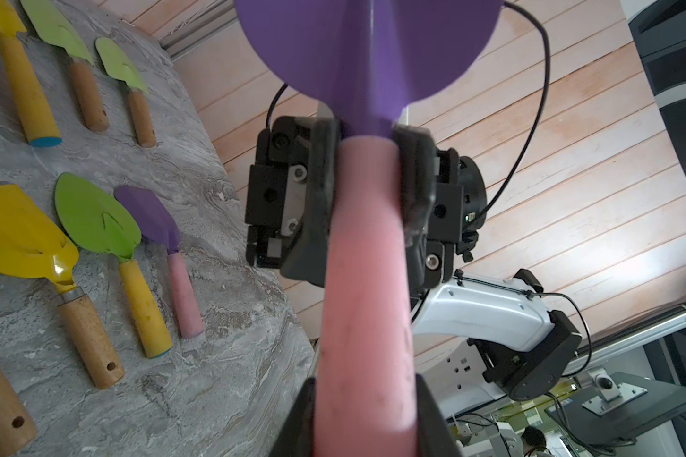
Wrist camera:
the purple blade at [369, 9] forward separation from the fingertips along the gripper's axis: 4.8 cm
